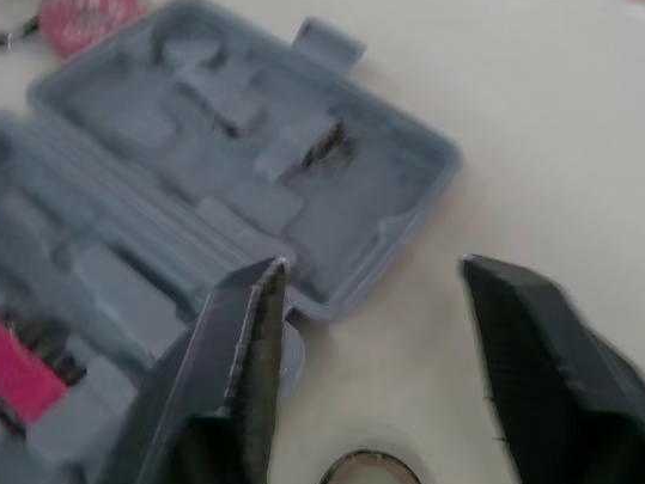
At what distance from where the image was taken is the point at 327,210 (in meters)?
0.233

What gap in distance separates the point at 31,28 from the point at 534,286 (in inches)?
13.86

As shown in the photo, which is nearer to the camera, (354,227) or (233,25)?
(354,227)

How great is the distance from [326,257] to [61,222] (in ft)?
0.407

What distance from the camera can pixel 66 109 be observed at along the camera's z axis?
0.250 m

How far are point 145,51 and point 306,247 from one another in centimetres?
15.9

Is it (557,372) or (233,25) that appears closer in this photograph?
(557,372)

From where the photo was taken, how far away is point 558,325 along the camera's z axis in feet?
0.218

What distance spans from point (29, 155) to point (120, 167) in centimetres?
5.0

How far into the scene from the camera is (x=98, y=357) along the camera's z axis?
7.27 inches

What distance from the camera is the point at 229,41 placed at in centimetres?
28.8

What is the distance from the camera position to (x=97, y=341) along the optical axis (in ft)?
0.622

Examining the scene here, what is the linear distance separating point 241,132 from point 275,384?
0.192 metres

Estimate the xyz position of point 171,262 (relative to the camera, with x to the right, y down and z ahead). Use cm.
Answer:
(-6.6, 0.9, 20.4)

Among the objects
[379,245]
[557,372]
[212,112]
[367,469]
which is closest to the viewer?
[557,372]

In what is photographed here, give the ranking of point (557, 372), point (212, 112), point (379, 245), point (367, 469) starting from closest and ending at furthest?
point (557, 372) → point (367, 469) → point (379, 245) → point (212, 112)

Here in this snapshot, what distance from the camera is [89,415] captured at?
0.562ft

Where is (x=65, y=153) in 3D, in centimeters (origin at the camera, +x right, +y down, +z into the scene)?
(-12.9, -4.5, 23.5)

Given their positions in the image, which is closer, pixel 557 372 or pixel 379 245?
pixel 557 372

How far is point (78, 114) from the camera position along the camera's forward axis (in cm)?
24.9

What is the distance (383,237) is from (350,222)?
0.021 metres

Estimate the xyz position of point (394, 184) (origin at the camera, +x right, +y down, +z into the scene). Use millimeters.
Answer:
(37, -30, 242)

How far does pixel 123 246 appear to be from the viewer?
0.686ft
